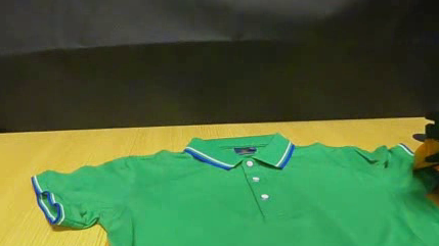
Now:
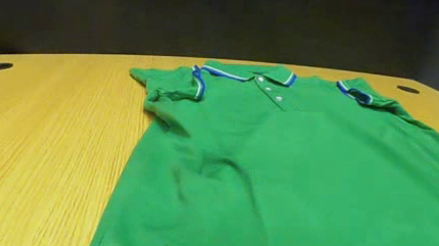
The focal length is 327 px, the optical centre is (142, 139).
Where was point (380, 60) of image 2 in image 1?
[396, 104]
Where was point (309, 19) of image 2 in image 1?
[310, 69]
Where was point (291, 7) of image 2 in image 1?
[288, 58]
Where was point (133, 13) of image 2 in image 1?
[113, 83]
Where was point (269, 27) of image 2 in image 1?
[265, 84]
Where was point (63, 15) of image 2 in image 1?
[41, 90]
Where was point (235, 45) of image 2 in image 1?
[229, 109]
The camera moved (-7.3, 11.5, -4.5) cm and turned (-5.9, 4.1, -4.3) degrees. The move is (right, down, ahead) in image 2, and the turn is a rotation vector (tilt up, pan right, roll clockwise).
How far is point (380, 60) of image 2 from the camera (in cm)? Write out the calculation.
Same point in image 1: (396, 104)
Lens distortion: too large to triangulate
Depth ~ 65.1 cm
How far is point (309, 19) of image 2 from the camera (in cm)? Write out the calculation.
Same point in image 1: (310, 69)
Lens distortion: too large to triangulate
Depth ~ 63.7 cm
